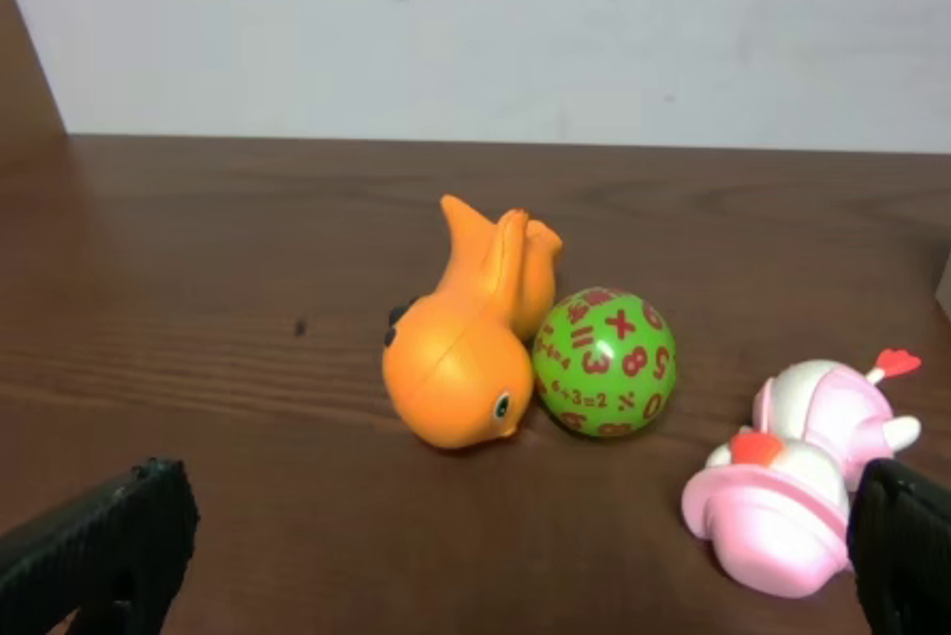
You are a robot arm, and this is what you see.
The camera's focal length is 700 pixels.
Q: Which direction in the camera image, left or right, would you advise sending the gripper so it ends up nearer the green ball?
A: right
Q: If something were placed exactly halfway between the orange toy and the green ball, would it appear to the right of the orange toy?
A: yes
